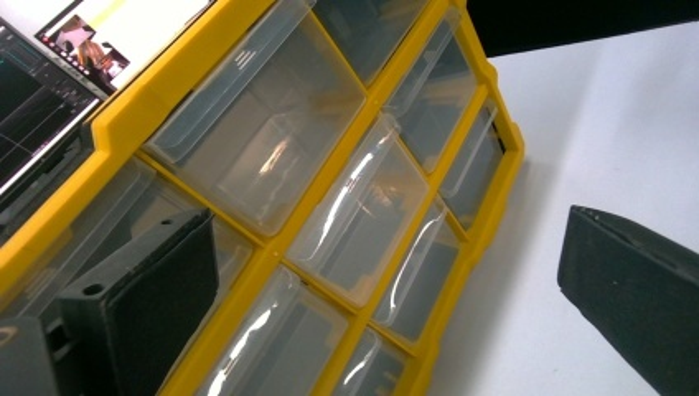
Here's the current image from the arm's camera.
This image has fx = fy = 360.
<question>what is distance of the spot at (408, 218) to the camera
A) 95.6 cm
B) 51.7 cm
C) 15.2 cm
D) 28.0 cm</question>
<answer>D)</answer>
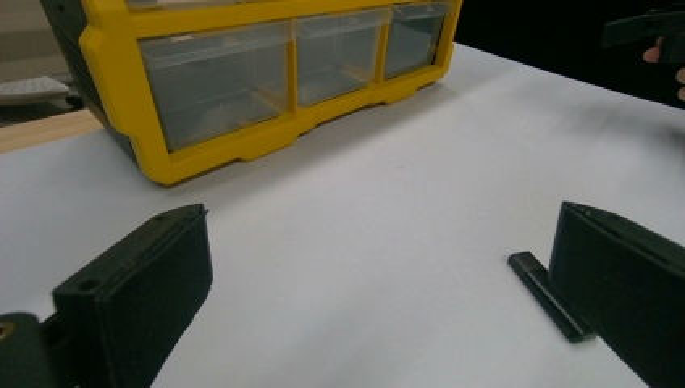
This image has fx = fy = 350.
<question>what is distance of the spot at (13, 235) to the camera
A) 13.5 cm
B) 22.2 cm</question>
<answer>B)</answer>
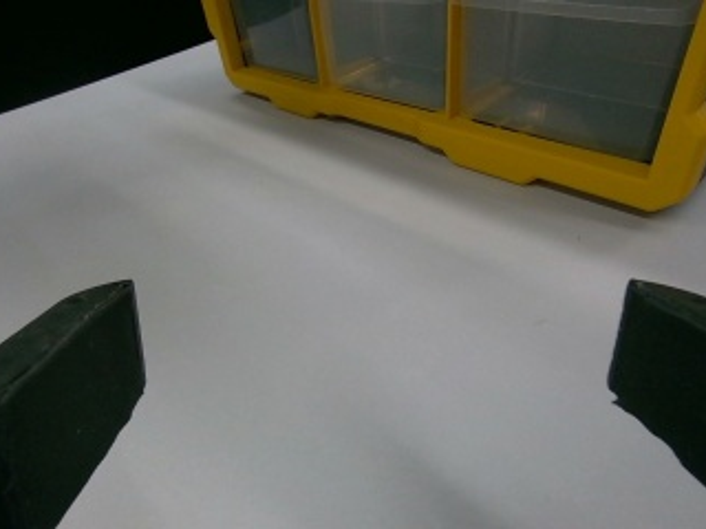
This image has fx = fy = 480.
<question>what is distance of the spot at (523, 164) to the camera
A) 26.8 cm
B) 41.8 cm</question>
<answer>A)</answer>
